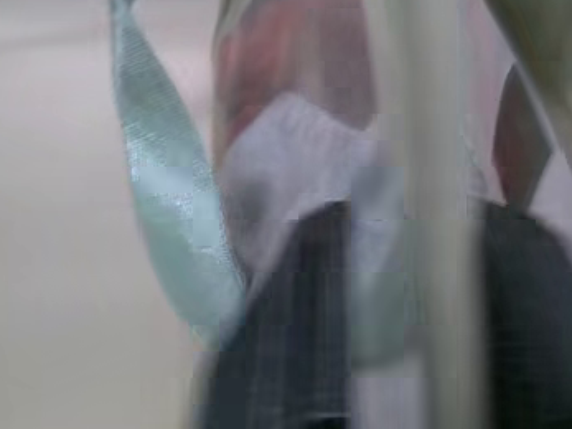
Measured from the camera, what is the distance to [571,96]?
145 mm

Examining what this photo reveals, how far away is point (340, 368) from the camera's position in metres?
0.063

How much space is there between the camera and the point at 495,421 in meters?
0.065

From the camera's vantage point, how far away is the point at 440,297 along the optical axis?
72 millimetres

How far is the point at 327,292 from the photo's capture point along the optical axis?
0.071m

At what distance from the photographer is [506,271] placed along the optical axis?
68 mm

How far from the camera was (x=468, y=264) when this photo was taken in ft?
0.240
